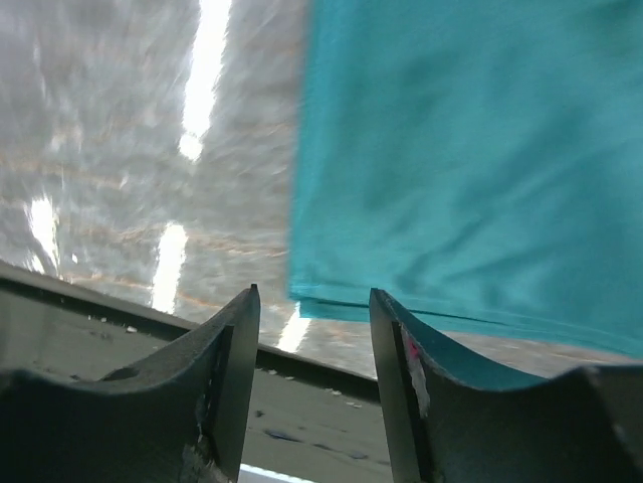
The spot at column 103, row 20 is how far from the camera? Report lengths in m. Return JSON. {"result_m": 0.144}
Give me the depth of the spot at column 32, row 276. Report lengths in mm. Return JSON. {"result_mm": 220}
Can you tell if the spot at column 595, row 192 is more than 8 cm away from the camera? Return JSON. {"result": true}
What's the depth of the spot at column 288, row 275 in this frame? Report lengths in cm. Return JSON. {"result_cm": 20.5}
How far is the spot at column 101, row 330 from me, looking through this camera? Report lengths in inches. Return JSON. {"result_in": 9.4}
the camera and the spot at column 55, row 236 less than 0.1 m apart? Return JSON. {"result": false}
